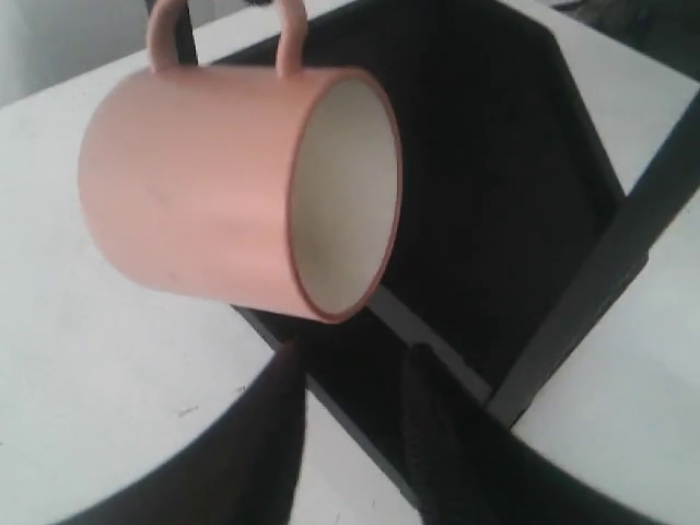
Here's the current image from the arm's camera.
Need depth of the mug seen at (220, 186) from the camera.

160 millimetres.

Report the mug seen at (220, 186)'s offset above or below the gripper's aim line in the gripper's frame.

30 millimetres up.

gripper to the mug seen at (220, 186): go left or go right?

Left.

